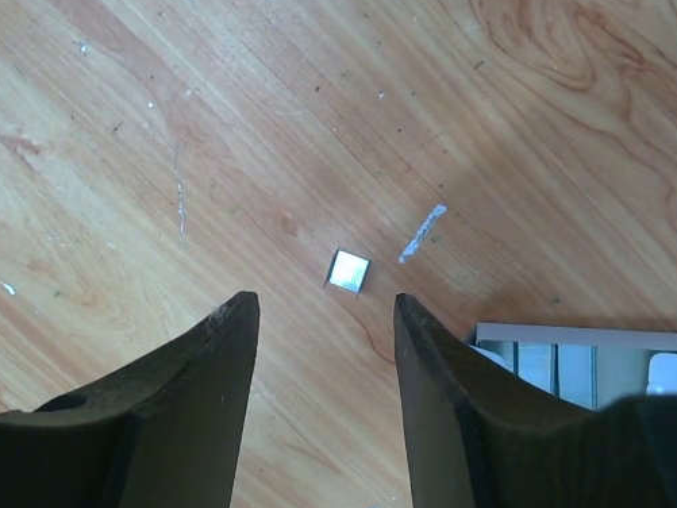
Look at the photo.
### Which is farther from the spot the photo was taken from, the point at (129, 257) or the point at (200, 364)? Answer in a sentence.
Depth comparison of the point at (129, 257) and the point at (200, 364): the farther is the point at (129, 257).

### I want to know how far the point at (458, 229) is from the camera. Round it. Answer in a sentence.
The distance from the camera to the point at (458, 229) is 18 centimetres.

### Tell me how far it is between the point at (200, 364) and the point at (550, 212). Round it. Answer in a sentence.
Between the point at (200, 364) and the point at (550, 212), the distance is 12 centimetres.

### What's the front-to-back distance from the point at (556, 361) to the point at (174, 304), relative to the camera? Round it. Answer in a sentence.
Along the optical axis, the point at (174, 304) is offset behind the point at (556, 361) by 4 centimetres.

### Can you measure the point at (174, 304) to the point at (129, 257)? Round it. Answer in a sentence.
Measured point to point, the point at (174, 304) and the point at (129, 257) are 3 centimetres apart.

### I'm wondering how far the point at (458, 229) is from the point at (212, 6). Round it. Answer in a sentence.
The distance separating the point at (212, 6) and the point at (458, 229) is roughly 11 centimetres.

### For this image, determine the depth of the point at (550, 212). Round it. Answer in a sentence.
The camera is separated from the point at (550, 212) by 17 centimetres.

